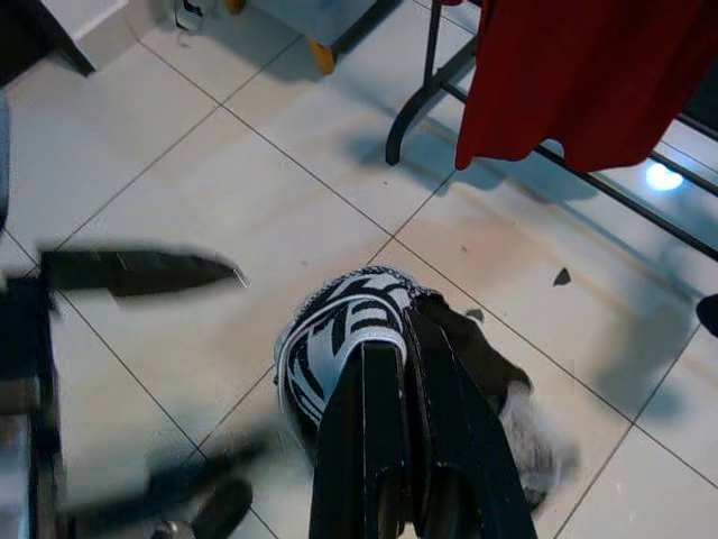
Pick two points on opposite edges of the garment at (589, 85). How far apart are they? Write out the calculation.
Real span ≈ 27.2 cm
Endpoints: (471, 85), (697, 85)
Apparent span = 697 − 471 = 226 px
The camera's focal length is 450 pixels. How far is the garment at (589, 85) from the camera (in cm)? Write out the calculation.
Distance from the camera = focal length × real span / apparent span = 450 × 27.2 / 226 = 54.2 cm
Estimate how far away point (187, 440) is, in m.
0.784
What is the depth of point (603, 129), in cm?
63.2
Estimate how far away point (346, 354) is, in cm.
9.2
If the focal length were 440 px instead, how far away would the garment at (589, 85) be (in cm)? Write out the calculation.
Distance from the camera = focal length × real span / apparent span = 440 × 27.2 / 226 = 53.0 cm
